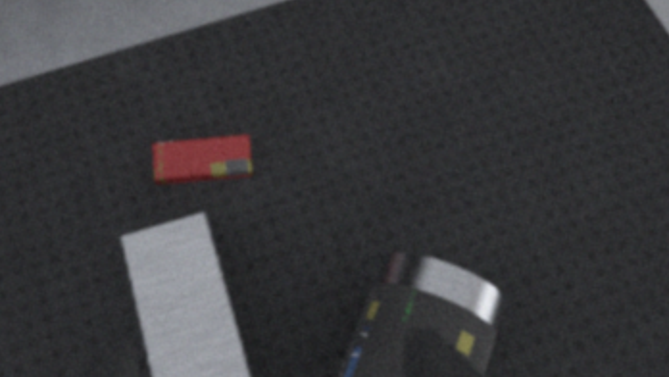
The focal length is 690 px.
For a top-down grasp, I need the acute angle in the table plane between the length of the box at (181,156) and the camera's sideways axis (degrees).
8
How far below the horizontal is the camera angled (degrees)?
69
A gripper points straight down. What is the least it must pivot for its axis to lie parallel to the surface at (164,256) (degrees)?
90
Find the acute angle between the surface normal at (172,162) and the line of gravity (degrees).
0
